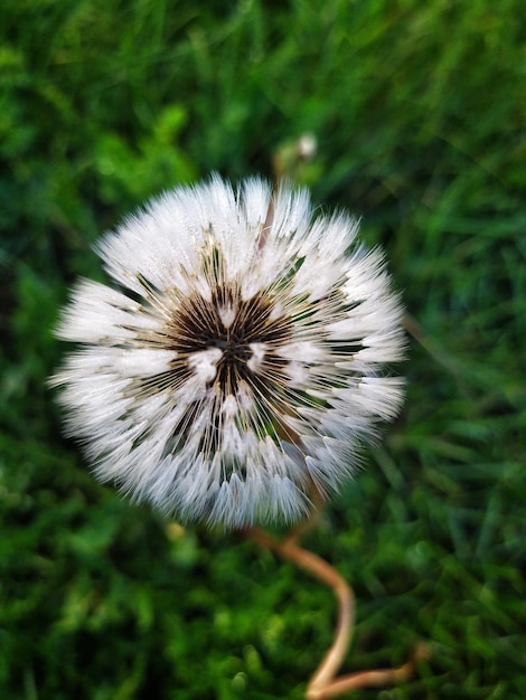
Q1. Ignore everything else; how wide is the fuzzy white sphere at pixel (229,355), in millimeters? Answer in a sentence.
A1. The width of the fuzzy white sphere at pixel (229,355) is 44 mm.

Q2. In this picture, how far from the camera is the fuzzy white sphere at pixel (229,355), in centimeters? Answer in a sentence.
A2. Measured from the camera, the fuzzy white sphere at pixel (229,355) is 13.3 cm away.

